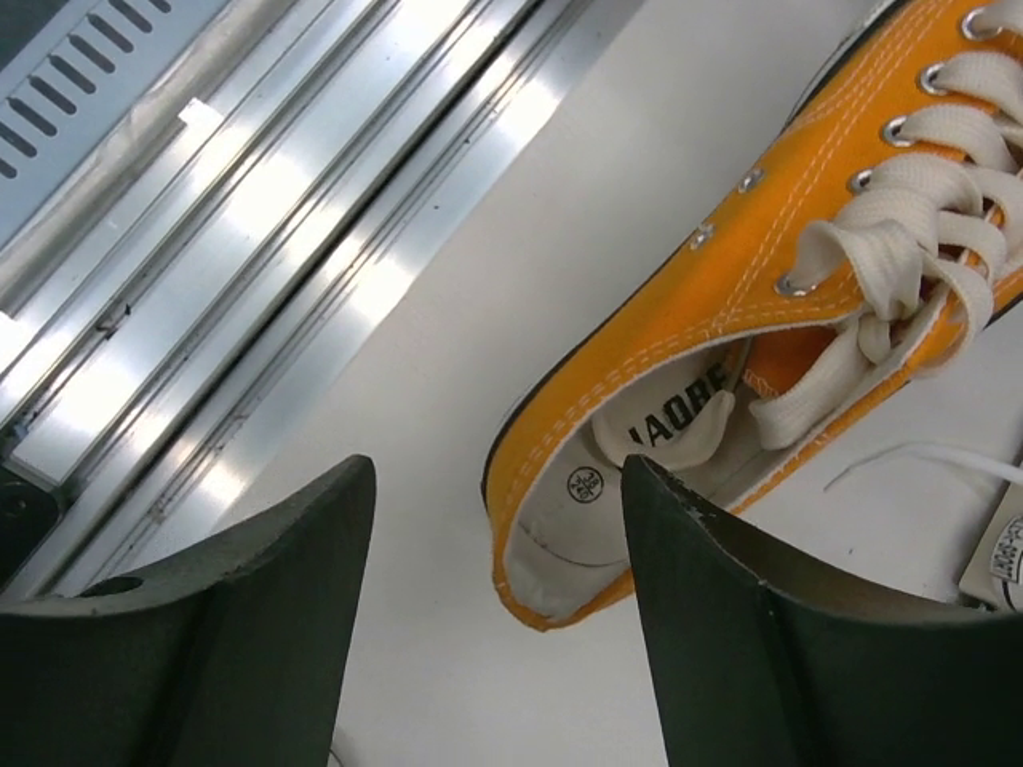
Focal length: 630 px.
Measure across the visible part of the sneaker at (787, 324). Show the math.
True span ~ 6.5 cm
Edge pixels: (691, 237), (875, 404)
Apparent span = sqrt((875 - 691)**2 + (404 - 237)**2) = 248 px
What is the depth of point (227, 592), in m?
0.073
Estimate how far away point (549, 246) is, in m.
0.302
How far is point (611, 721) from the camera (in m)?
0.330
